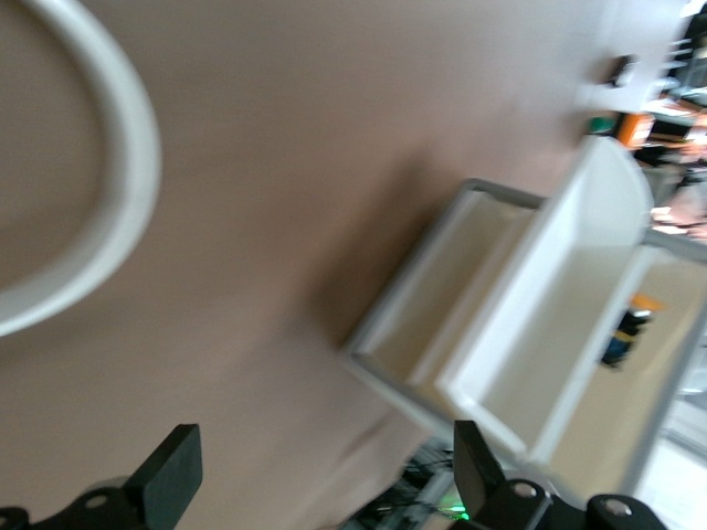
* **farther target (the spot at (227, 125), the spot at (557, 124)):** spot at (557, 124)
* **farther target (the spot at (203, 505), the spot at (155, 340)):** spot at (203, 505)
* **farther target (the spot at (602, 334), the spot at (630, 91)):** spot at (630, 91)
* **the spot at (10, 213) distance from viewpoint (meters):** 0.194
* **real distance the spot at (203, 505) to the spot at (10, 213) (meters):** 0.323
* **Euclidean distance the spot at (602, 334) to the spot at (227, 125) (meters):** 0.369
